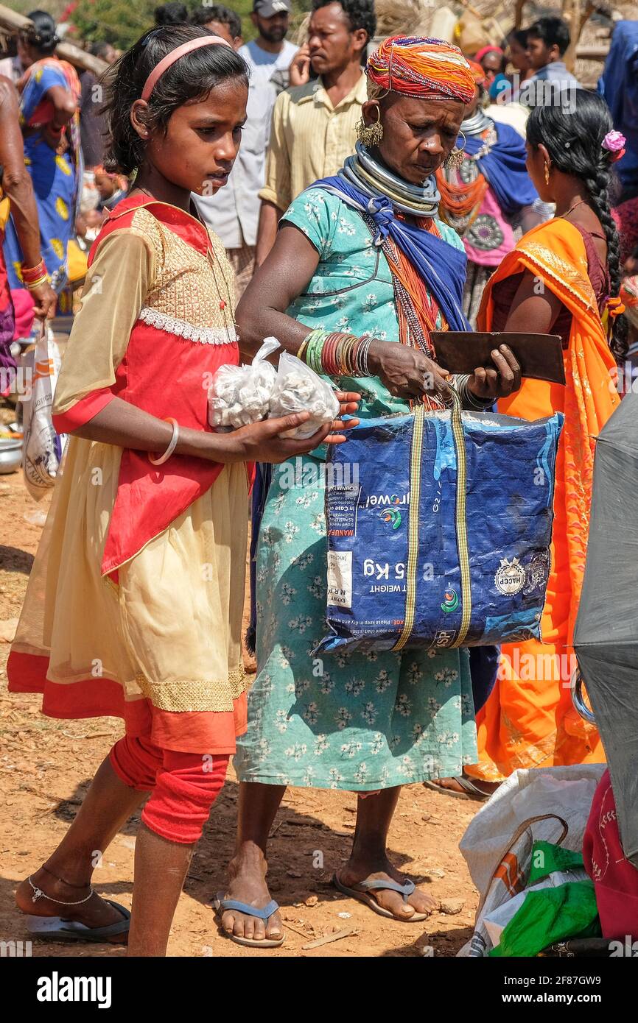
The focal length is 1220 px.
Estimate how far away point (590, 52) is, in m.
13.961
